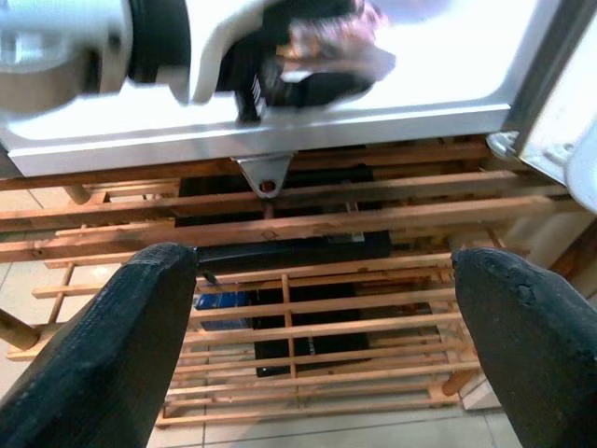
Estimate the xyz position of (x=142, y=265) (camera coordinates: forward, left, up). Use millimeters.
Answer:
(76, 31, -9)

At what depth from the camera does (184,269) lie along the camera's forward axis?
86 millimetres

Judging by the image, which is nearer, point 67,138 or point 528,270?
point 528,270

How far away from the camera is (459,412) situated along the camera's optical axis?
2.591 ft

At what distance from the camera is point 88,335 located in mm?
60

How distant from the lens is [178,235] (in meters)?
0.261

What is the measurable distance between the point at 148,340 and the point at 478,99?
0.276 meters

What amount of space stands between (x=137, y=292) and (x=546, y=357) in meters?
0.073

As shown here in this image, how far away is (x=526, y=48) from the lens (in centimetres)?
24.7

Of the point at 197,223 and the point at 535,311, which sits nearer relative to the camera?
the point at 535,311

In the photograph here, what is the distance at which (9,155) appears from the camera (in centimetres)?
25.5

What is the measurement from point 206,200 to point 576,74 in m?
0.235

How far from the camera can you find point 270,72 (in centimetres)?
24.0

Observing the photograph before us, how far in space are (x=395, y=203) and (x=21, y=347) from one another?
1.327 ft

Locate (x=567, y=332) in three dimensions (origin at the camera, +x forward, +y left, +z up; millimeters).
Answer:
(61, -44, -18)

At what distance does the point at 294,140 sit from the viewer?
0.267 meters
